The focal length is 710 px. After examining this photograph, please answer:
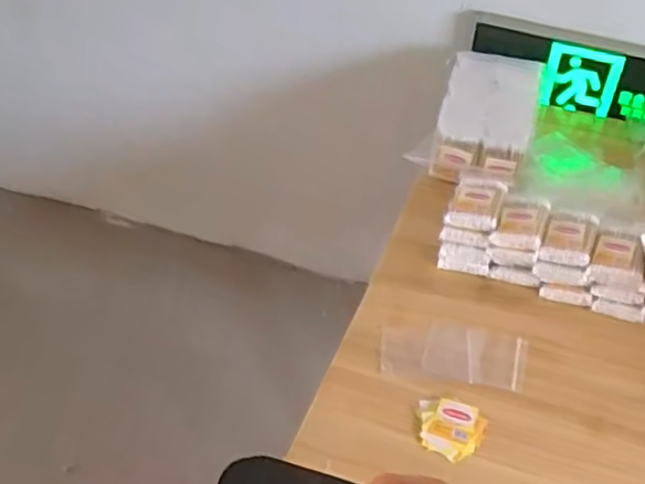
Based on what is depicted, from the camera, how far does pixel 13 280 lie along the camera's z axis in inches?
54.65

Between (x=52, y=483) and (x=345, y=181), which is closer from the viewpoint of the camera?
(x=52, y=483)

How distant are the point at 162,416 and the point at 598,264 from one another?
822 millimetres

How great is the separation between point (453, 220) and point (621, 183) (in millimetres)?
254

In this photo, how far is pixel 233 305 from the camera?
1.424 m

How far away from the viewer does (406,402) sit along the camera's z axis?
26.67 inches

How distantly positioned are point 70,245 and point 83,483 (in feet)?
1.539

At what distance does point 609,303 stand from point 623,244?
6.6 centimetres

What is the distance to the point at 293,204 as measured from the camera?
1.655m

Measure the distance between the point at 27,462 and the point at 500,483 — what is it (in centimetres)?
84.9

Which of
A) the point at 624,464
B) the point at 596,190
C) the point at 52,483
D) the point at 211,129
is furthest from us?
the point at 211,129

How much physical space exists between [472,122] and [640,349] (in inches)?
13.60

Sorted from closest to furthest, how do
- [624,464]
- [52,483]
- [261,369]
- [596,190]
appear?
[624,464] → [596,190] → [52,483] → [261,369]

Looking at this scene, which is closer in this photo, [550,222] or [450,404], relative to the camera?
[450,404]

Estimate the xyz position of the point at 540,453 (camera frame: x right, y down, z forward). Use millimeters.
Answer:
(206, 199, 640)

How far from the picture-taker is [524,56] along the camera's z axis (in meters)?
1.005

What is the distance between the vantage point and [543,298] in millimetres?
769

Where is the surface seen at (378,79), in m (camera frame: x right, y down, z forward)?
(0.128, -0.363, 1.603)

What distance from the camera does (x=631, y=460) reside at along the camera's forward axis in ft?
2.062

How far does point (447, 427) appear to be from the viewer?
0.655 m

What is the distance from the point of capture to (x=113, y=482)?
3.881ft

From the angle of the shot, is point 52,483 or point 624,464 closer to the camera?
point 624,464

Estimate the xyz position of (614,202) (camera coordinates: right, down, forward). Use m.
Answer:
(0.359, -0.049, 0.844)
